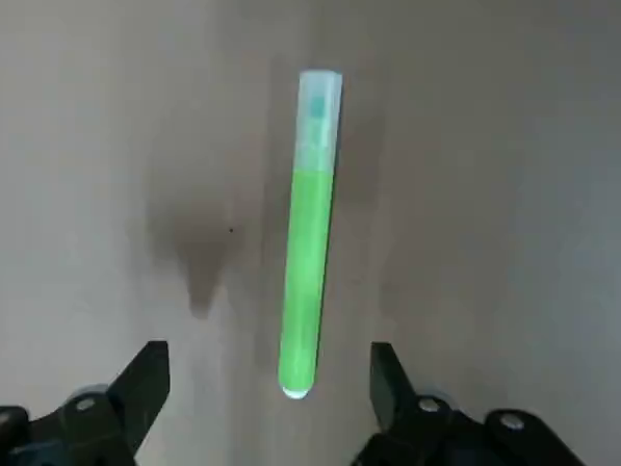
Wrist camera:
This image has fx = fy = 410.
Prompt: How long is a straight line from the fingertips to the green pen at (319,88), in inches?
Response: 3.9 inches.

